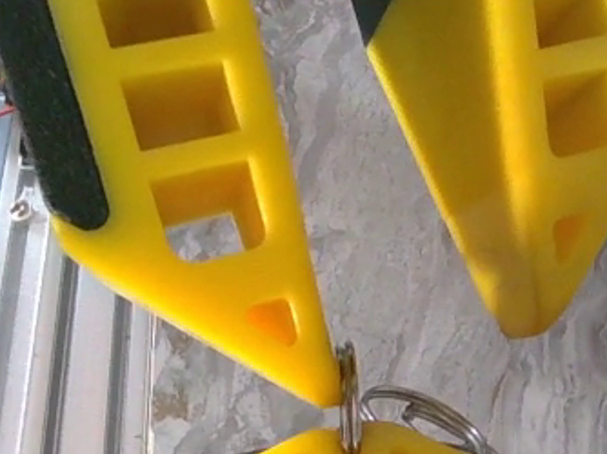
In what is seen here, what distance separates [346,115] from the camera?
45.1 centimetres

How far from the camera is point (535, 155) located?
8.6cm

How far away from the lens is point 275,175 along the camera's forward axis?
0.260ft

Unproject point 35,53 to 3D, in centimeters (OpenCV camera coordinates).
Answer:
(-2.7, -1.8, 7.2)

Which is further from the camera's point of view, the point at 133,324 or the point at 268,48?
the point at 268,48

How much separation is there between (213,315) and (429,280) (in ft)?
1.094

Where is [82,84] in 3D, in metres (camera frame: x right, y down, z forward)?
(-0.023, -0.015, 0.073)

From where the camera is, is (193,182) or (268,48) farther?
(268,48)

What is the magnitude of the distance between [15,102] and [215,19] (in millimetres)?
22

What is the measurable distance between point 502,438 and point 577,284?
299 millimetres

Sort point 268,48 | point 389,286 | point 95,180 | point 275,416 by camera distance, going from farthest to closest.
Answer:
point 268,48, point 389,286, point 275,416, point 95,180

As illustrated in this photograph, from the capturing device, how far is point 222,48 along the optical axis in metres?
0.076

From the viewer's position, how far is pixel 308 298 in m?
0.082

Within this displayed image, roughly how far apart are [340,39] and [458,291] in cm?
19.4

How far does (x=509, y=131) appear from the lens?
87 mm

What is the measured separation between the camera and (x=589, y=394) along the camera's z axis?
1.236 ft

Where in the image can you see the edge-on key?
[349, 371]

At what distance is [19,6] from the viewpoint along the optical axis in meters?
0.071
